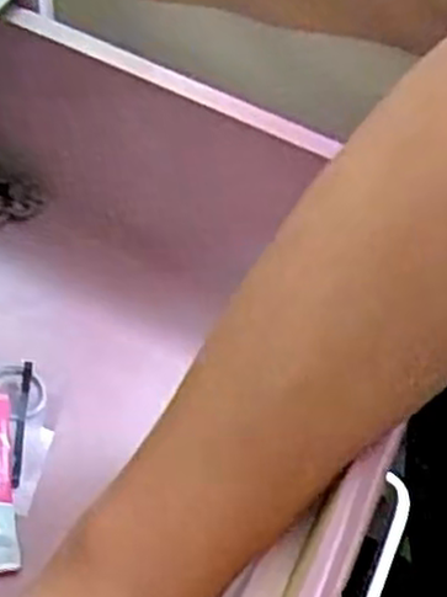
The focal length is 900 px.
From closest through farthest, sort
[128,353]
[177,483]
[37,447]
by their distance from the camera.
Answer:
[177,483] < [37,447] < [128,353]

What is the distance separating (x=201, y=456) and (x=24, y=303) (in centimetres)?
19.5

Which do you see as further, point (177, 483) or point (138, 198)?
point (138, 198)

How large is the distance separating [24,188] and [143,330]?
10.1 cm

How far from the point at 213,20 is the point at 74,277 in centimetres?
14.2

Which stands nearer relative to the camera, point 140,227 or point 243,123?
point 243,123

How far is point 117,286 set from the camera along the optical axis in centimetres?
46.7

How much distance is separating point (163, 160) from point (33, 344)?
0.108 m

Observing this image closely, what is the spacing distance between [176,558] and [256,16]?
270mm

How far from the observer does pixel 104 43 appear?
423 millimetres

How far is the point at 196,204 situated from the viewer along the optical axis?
1.474 ft

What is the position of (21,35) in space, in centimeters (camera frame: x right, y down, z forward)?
(-9.3, -12.0, 42.7)

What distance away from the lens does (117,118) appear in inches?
17.07

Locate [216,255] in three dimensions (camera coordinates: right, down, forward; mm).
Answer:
(-4, -21, 461)

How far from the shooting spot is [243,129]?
1.361ft

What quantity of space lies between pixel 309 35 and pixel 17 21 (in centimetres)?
13.6

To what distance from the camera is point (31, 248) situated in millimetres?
472

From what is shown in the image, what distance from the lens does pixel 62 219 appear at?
47.9cm

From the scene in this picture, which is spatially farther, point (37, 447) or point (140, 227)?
point (140, 227)

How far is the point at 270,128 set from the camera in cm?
41.2

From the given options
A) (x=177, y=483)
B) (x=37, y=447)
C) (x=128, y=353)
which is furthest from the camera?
(x=128, y=353)

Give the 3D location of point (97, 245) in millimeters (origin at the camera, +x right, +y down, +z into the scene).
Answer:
(-66, -27, 476)

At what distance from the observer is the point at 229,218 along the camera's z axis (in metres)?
0.446
